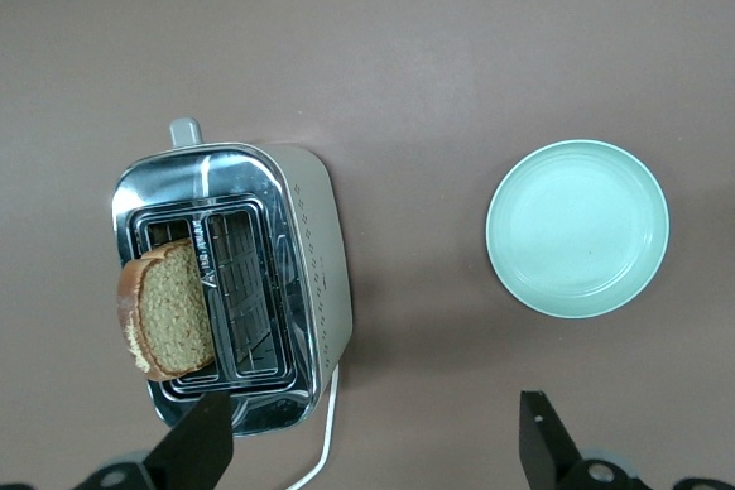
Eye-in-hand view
Prompt: In top-left-origin pixel coordinates, would checking whether the y of the slice at <161, 299> is below the y of the toaster at <254, 207> numerically return true?
a. no
b. yes
Response: a

Prompt: Would a gripper entering from the right border of the photo reach the slice at <161, 299> sooner than one entering from the left border?
a. no
b. yes
Response: a

Prompt: Sweeping upward from the bottom border of the picture, would the slice at <161, 299> be reached after the toaster at <254, 207>?
a. yes
b. no
Response: b

